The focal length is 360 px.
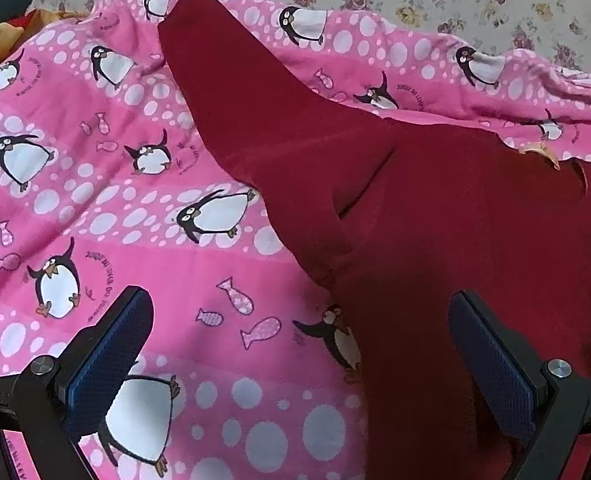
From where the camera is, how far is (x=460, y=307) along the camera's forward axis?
0.10 meters

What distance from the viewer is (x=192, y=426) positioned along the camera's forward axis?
0.432 feet

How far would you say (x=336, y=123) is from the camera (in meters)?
0.26

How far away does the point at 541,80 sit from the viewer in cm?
27.2

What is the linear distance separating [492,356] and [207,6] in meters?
0.38

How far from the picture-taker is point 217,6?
0.30 metres

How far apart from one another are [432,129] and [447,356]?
20.8 cm

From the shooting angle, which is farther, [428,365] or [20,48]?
[20,48]

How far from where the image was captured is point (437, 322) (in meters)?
0.14

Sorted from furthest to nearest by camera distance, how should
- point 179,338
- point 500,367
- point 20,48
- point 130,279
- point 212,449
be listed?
point 20,48
point 130,279
point 179,338
point 212,449
point 500,367

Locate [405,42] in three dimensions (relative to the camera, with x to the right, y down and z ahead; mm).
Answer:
(106, -187, 290)

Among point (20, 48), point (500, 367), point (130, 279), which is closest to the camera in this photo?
point (500, 367)

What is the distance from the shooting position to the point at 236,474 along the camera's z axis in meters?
0.12

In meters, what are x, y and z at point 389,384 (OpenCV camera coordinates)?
(0.038, 0.061, 0.136)

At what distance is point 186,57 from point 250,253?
0.24 meters

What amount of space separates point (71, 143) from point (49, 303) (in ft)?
0.46

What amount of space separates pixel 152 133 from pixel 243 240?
0.16 metres

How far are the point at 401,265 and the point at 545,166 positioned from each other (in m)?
0.22

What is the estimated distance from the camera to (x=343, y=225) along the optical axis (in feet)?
0.60

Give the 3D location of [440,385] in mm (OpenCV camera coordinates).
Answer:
(57, 60, 125)

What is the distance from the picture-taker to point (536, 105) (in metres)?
0.29

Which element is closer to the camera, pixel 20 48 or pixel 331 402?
pixel 331 402

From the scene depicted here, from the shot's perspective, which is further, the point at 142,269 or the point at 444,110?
the point at 444,110
